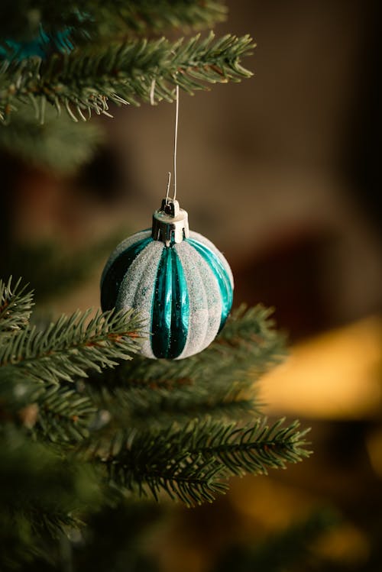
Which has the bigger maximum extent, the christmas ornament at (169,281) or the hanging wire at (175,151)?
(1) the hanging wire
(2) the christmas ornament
2

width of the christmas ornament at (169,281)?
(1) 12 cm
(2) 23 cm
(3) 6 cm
3

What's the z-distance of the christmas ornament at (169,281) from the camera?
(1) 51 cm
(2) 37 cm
2

